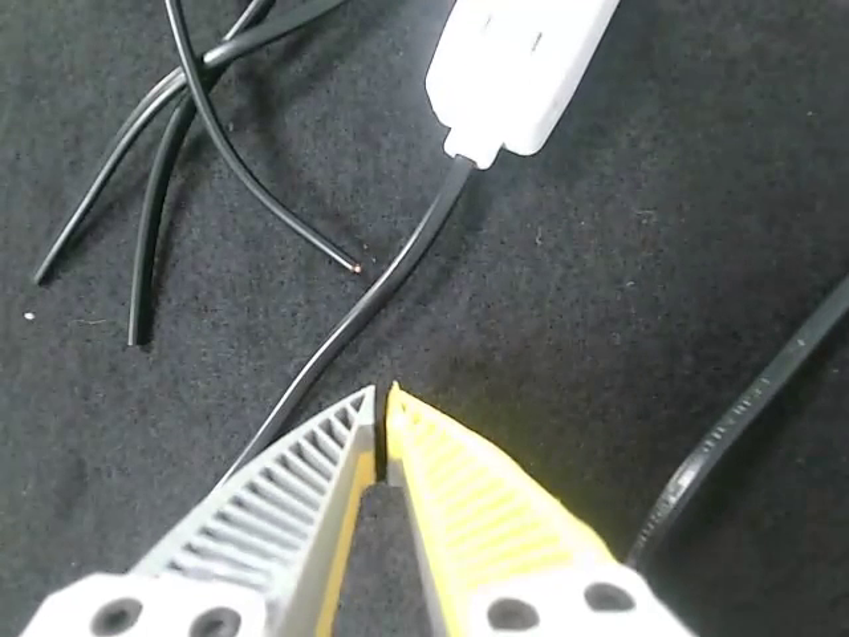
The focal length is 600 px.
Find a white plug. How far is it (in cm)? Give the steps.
Location: (511, 59)
Endpoints: (442, 33), (572, 96)
Size in pixels = √((572 − 442)² + (96 − 33)²) = 144 px
Real size ≈ 3.2 cm
Distance from the camera = focal length × real size ÷ size in pixels = 600 × 3.2 ÷ 144 = 13.3 cm
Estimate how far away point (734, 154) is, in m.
0.134
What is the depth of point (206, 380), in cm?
15.3
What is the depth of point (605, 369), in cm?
13.4
